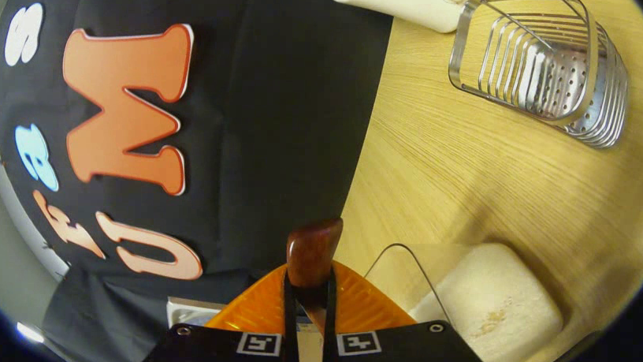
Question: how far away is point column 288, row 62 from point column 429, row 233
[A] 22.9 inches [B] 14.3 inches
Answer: B

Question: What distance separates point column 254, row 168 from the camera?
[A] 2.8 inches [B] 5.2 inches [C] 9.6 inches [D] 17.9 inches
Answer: D

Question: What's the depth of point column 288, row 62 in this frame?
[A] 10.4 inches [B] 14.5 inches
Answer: B

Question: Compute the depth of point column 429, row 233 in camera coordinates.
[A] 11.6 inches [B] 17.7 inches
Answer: A

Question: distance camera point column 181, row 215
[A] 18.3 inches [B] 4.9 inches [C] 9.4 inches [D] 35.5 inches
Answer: A

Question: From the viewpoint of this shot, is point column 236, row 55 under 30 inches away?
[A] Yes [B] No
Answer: A

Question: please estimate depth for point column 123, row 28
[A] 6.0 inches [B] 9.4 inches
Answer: B

